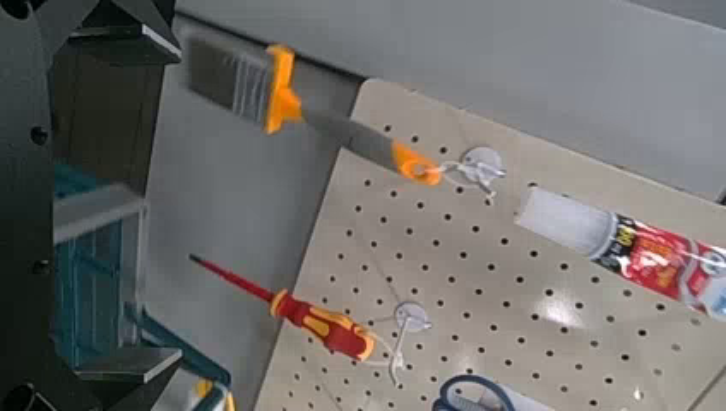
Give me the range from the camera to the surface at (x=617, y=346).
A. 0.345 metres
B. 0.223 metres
A. 0.345 metres
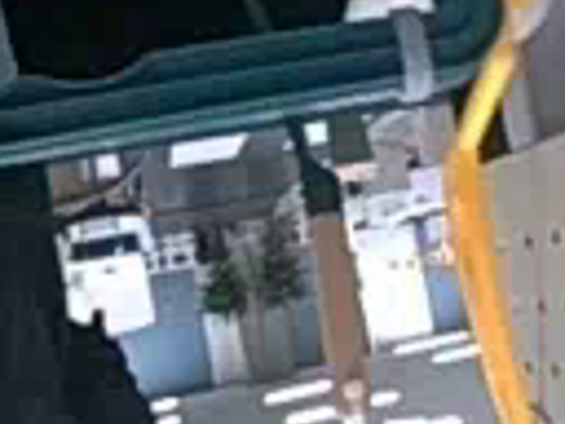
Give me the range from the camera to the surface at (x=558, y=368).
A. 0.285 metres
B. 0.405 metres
B. 0.405 metres
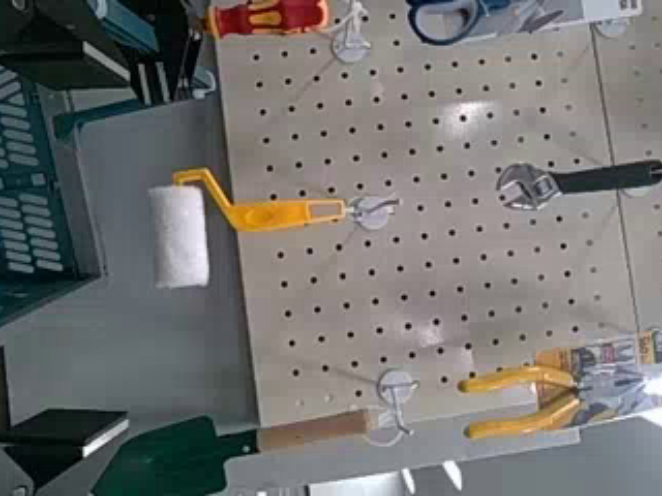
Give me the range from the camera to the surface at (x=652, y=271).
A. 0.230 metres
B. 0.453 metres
B. 0.453 metres
